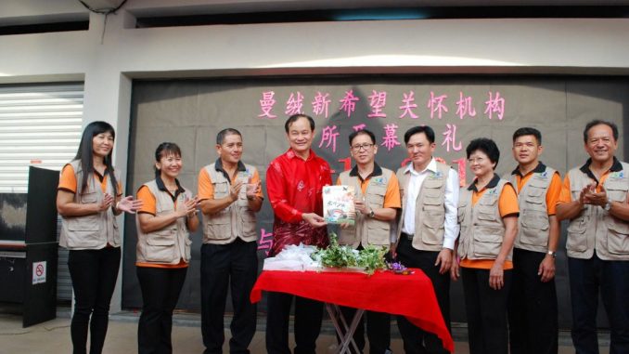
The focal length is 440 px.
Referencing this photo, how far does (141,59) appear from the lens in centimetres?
504

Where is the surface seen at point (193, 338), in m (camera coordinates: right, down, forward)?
(-1.17, 1.56, 4.28)

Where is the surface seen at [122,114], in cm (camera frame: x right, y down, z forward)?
(-220, -71, 509)

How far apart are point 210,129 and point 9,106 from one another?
8.82ft

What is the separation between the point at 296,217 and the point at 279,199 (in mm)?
229

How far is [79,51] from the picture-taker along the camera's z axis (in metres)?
5.16

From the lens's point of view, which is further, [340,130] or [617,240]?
[340,130]

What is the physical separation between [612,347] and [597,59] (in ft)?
9.66

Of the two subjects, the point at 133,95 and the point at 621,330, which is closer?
the point at 621,330

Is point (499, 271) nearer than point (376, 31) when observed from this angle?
Yes

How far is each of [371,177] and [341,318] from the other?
41.7 inches

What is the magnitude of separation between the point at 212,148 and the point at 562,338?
13.7 ft

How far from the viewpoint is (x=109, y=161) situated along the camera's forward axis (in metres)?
3.37

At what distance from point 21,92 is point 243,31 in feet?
9.84

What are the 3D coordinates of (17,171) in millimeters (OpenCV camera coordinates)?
(-3727, -70, 5551)

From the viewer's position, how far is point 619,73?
4.70 metres

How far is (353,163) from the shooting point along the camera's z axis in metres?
4.90

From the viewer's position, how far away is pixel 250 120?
507 cm

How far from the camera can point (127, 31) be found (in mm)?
5098

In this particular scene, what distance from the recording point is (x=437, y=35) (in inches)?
184

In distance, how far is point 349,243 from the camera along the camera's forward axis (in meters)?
3.36
